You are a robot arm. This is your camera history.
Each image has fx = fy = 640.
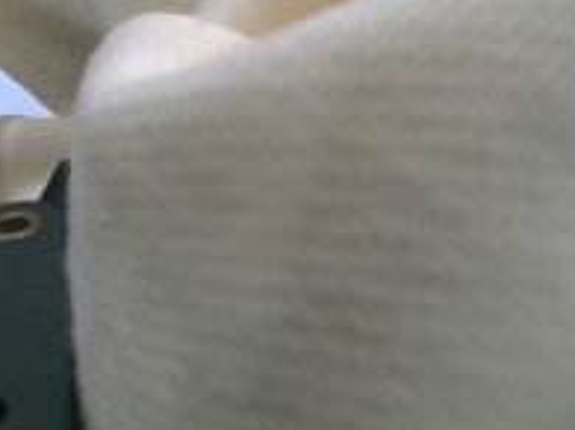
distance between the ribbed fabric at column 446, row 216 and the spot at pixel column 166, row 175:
22 mm
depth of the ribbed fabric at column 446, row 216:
47 mm
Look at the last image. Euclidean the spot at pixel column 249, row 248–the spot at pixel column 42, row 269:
36 mm
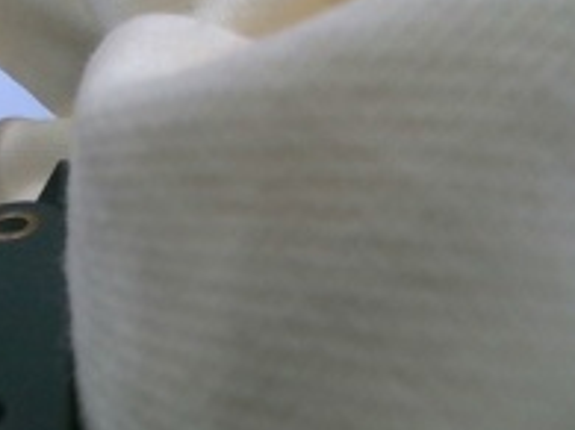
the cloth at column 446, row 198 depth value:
47 mm
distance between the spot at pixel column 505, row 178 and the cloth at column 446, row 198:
4 mm
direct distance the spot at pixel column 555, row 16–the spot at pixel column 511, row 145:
9 mm
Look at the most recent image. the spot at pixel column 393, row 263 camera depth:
48 mm
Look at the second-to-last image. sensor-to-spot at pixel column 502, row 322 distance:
47 mm
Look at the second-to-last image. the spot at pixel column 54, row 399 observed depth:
57 mm
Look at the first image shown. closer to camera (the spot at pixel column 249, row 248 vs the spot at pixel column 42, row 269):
The spot at pixel column 249, row 248
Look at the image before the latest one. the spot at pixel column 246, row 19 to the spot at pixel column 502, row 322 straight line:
36 mm
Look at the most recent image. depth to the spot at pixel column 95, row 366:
57 mm
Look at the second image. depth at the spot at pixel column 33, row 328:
66 mm
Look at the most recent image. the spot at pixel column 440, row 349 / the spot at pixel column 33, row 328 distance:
41 mm
